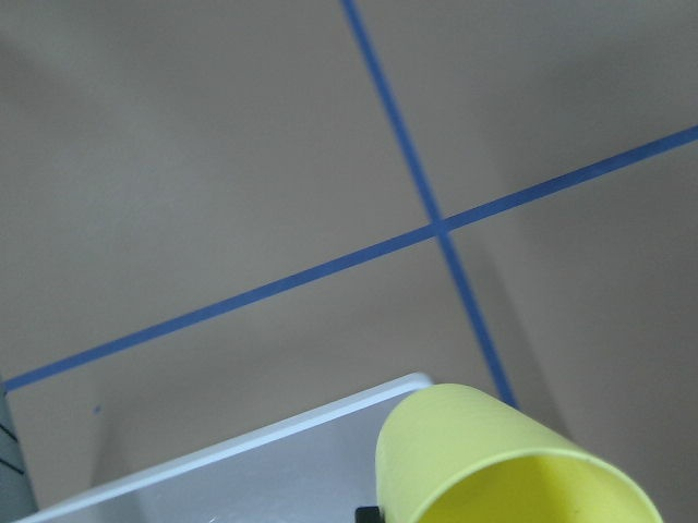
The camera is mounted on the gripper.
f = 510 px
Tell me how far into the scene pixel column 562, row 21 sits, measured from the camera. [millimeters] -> It's about 373 millimeters away.
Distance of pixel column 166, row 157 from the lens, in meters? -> 0.419 meters, roughly.
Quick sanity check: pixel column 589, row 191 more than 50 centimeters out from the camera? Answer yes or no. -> no
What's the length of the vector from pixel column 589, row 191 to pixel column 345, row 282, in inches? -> They're about 7.5 inches apart.
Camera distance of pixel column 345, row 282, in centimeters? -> 39.0 centimeters, roughly.
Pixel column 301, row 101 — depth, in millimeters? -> Depth: 402 millimeters.
